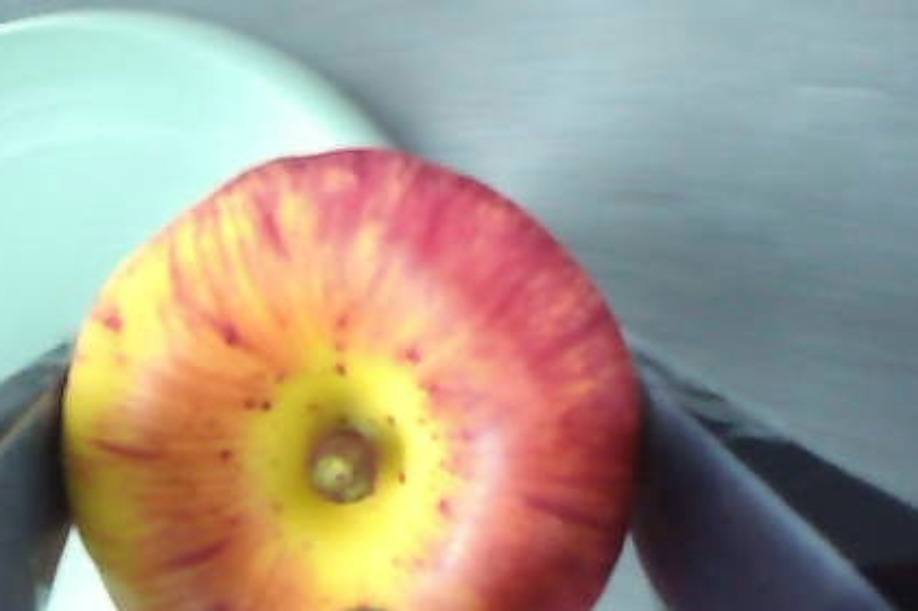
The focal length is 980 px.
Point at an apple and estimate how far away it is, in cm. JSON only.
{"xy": [352, 393], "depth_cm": 10.7}
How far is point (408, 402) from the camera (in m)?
0.106
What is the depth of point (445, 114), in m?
0.273
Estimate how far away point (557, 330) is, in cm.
10.8
